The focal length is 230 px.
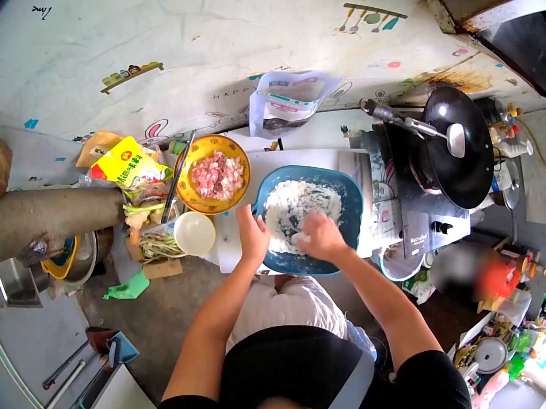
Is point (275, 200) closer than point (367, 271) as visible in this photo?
No

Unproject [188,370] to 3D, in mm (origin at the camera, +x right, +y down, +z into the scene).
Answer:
(-110, 209, 214)

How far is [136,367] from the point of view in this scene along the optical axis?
1304 millimetres

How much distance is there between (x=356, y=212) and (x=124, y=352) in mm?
1856

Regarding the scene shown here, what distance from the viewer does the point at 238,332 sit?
0.39m

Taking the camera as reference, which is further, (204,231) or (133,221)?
(204,231)

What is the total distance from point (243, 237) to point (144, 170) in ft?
0.87

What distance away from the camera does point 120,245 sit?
2.984 ft

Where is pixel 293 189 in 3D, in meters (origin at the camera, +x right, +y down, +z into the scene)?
(0.053, -0.040, 0.579)

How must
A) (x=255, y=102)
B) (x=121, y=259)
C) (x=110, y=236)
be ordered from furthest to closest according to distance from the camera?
1. (x=121, y=259)
2. (x=110, y=236)
3. (x=255, y=102)

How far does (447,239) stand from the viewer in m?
0.56

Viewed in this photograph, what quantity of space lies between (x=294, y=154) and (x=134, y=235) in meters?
0.47

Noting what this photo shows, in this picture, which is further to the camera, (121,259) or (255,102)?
(121,259)

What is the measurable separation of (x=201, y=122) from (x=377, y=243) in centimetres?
59.8

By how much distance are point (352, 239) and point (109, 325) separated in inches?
74.46

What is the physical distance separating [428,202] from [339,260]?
363 millimetres

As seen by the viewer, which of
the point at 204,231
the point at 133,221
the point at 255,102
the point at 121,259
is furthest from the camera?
the point at 121,259

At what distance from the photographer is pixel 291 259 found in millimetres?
564

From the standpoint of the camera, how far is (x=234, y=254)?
1.962ft

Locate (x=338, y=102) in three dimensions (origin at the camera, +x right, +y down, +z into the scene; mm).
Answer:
(173, -276, 546)

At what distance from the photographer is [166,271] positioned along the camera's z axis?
1.09m

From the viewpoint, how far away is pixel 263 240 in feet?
1.54

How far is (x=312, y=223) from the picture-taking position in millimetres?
501
